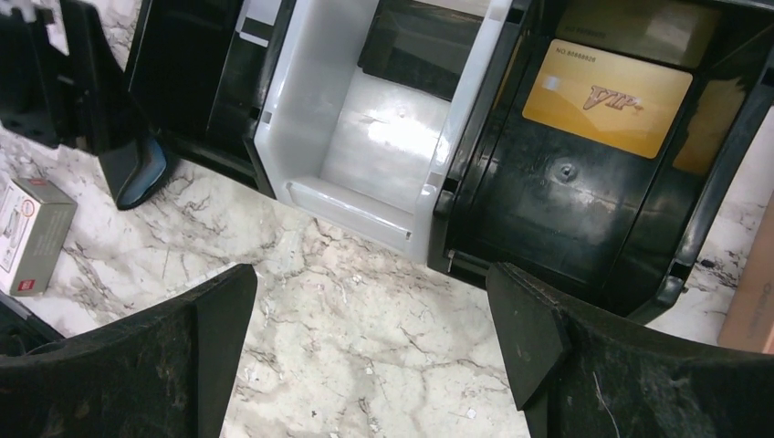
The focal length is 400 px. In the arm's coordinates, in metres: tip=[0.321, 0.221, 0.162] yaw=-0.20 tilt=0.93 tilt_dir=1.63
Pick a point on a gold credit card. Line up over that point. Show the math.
Gold credit card: at (605, 96)
Going straight down, the gripper lands at: (432, 251)
Gap right in the image ~ 0.106 m
Gap up in the image ~ 0.097 m
Image right, in the arm's axes = (cos(yaw), sin(yaw)) = (cos(-0.20), sin(-0.20)) = (0.980, -0.199)
Image up, in the arm's axes = (-sin(yaw), cos(yaw)) = (0.199, 0.980)
Move = gap right * image right + gap up * image up = 0.106 * (0.980, -0.199) + 0.097 * (0.199, 0.980) = (0.123, 0.074) m
Target = tip + move = (0.321, 0.221) + (0.123, 0.074) = (0.444, 0.295) m
Distance to move = sqrt(0.123**2 + 0.074**2) = 0.144 m
Lined up to begin with (within 0.02 m)? 0.144 >= 0.02, so no
